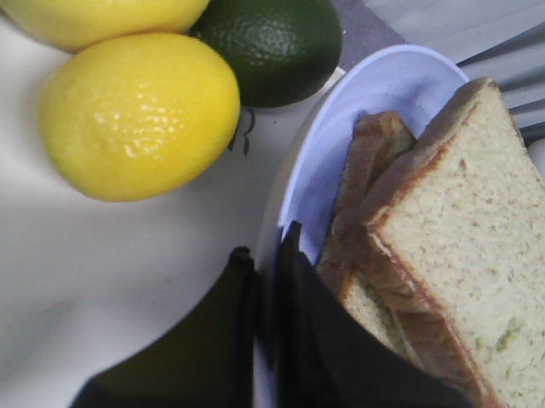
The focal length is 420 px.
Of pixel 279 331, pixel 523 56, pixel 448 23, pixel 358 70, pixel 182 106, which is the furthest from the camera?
pixel 523 56

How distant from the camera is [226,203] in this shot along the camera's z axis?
195 mm

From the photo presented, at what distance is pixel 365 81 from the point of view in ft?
0.571

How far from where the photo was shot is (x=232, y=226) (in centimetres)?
19.6

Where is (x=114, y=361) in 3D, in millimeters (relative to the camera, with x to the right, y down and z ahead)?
(-55, 61, 146)

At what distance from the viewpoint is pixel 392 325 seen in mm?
154

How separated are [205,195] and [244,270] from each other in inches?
3.33

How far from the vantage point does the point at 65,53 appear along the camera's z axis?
14.9 cm

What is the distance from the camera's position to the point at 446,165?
157 mm

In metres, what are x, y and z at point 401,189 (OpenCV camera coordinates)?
(0.044, 0.001, 0.145)

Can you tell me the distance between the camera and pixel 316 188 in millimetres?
172

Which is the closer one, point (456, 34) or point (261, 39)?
point (261, 39)

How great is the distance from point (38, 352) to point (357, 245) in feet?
0.349

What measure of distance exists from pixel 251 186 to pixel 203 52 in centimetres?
8.1

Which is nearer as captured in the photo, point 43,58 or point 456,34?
point 43,58

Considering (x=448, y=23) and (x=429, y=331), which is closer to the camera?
(x=429, y=331)

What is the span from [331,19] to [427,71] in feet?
0.162

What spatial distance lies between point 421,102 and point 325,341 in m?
0.164

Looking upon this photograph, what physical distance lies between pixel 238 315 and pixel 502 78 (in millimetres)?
573

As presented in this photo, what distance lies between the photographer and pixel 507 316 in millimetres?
161

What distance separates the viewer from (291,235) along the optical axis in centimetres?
12.0

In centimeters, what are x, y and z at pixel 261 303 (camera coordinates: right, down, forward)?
(-0.3, 3.2, 11.2)

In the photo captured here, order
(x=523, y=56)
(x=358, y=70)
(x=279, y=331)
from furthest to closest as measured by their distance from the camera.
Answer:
(x=523, y=56) → (x=358, y=70) → (x=279, y=331)
